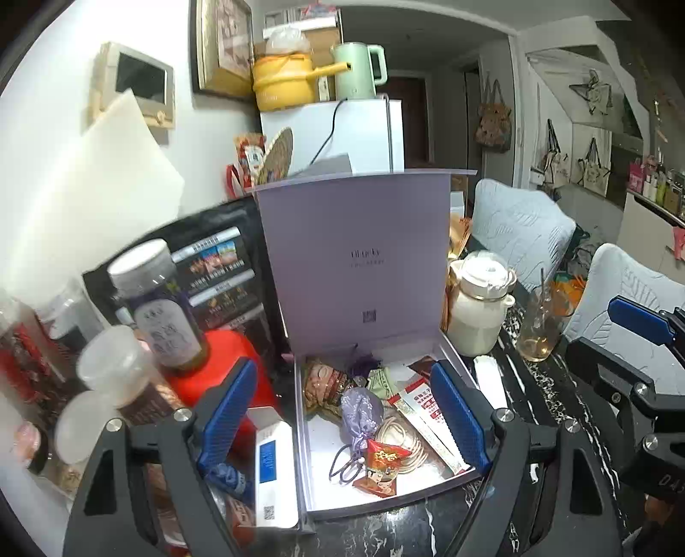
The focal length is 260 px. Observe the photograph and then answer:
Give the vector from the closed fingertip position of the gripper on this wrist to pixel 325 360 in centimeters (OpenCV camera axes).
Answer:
(-2.3, 6.7, 23.9)

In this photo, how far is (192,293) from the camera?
265 mm

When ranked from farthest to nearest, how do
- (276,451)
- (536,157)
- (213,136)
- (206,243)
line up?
(536,157), (213,136), (206,243), (276,451)

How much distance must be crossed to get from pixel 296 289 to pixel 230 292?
82mm

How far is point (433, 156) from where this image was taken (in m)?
3.259

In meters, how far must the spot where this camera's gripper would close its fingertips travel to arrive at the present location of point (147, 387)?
0.141

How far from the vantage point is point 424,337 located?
383 mm

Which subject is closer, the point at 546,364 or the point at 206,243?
the point at 206,243

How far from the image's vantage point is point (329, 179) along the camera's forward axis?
25.7 centimetres

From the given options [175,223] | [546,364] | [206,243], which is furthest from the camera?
[546,364]

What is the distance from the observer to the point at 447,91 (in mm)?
2410

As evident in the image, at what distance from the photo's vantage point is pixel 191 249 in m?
0.260

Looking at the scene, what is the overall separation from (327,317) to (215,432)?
270mm

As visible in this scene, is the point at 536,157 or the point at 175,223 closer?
the point at 175,223

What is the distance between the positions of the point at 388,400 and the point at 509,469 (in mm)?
268

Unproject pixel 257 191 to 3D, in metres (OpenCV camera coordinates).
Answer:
(-0.089, -0.104, 0.255)

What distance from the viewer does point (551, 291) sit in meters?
0.346

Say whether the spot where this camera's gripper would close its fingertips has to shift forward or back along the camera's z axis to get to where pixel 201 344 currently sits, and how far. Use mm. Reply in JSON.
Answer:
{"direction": "forward", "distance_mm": 89}

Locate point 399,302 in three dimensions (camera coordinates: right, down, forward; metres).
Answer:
(0.077, 0.017, 0.345)

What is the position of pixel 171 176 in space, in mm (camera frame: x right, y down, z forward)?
(-319, -213, 383)

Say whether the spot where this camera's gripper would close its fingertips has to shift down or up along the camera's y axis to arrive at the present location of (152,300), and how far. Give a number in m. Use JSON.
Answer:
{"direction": "up", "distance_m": 0.026}

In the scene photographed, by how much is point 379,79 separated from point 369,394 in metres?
1.024

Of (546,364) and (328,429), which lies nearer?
(328,429)

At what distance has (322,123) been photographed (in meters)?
0.791

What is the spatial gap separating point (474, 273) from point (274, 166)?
455mm

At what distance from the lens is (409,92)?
2.830 meters

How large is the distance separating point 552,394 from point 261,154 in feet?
3.041
